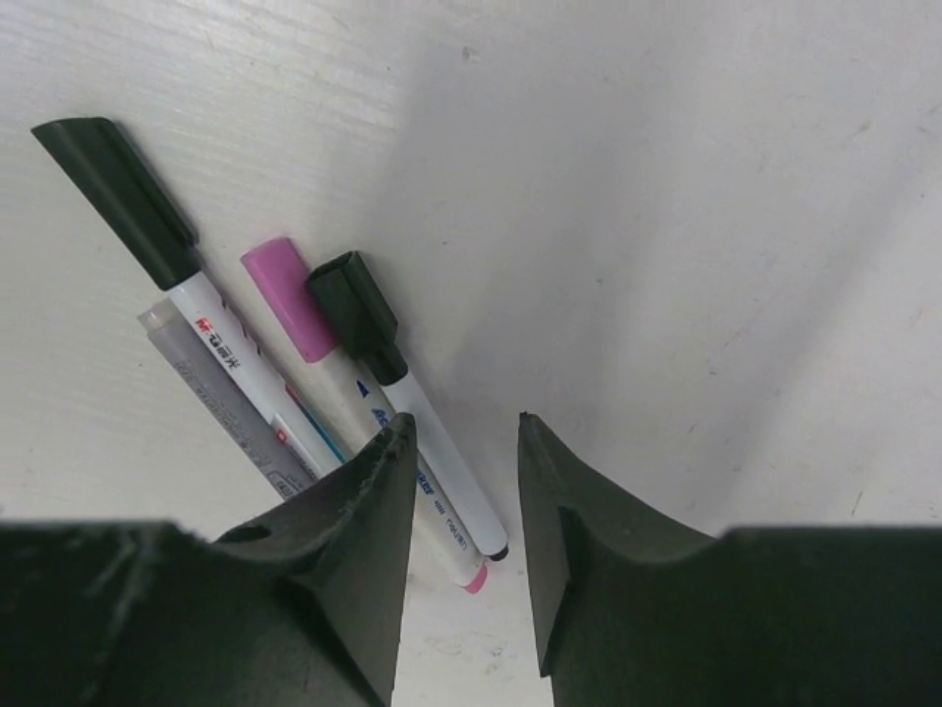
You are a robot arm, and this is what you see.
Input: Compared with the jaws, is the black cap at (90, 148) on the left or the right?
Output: Left, as far as I can tell.
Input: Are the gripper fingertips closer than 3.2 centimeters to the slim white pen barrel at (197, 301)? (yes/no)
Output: no
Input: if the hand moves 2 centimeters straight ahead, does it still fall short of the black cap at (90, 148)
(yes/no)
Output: yes
